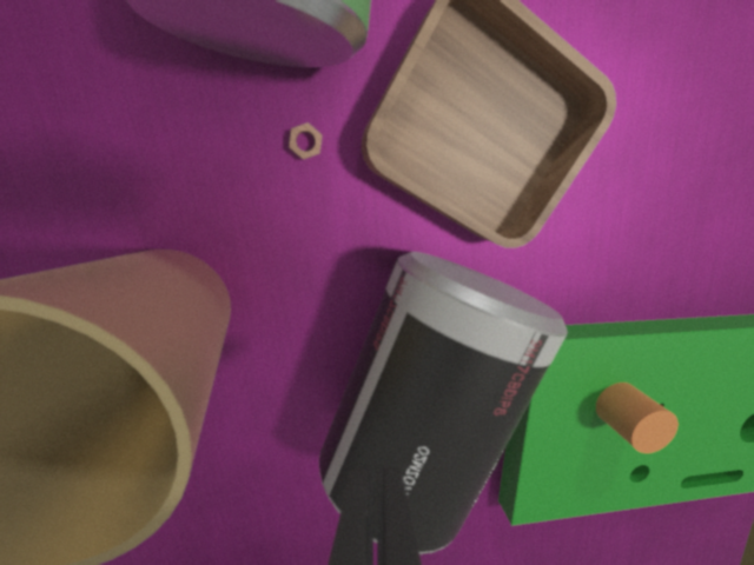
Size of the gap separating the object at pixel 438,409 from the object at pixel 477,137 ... 0.6 inches
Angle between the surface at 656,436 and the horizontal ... 0°
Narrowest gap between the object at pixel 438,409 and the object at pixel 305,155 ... 2.2 inches
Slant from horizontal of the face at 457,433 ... 7°
